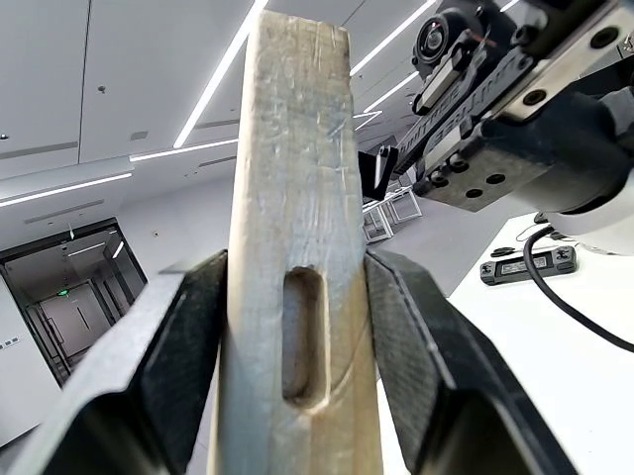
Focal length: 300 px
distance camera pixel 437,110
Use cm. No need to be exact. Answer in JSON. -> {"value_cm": 14}
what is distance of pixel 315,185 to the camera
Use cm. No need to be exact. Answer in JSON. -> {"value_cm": 9}
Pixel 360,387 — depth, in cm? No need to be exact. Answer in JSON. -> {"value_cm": 7}
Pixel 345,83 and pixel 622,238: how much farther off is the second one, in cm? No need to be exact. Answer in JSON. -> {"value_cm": 2}
